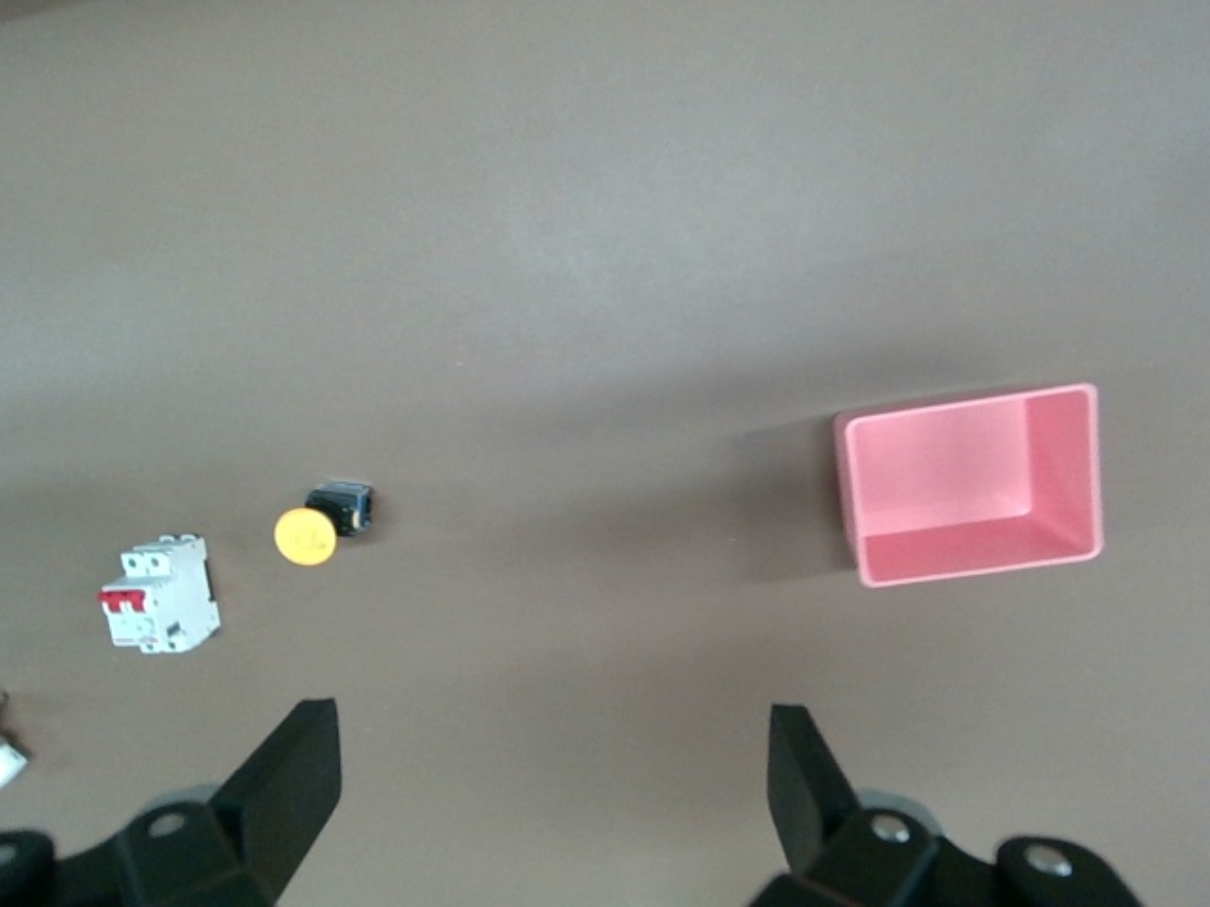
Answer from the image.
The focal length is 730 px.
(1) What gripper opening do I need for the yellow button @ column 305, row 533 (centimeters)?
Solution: 4.0 centimeters or so.
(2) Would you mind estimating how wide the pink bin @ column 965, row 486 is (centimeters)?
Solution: Around 14.8 centimeters, I'd say.
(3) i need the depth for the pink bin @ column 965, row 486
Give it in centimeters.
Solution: It's 50.7 centimeters away.
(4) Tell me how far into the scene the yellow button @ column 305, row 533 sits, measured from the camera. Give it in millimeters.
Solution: 469 millimeters.
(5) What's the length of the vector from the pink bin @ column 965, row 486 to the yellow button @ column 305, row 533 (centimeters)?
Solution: About 44.6 centimeters.
